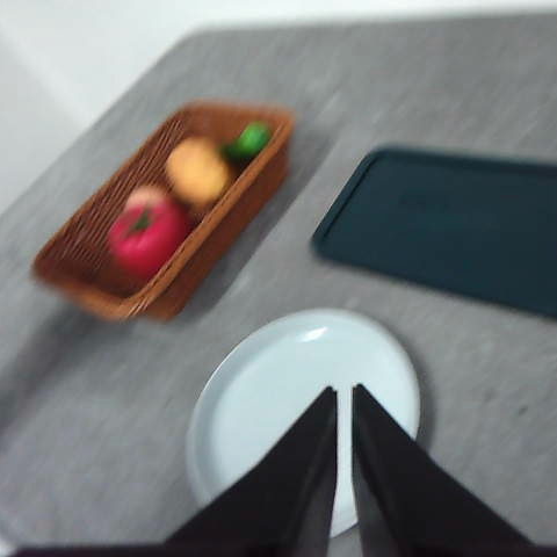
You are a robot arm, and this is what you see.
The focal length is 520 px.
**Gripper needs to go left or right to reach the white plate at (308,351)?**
That's left.

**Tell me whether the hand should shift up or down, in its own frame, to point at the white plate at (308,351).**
The gripper should go down.

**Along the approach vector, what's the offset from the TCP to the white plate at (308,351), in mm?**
Approximately 293 mm.

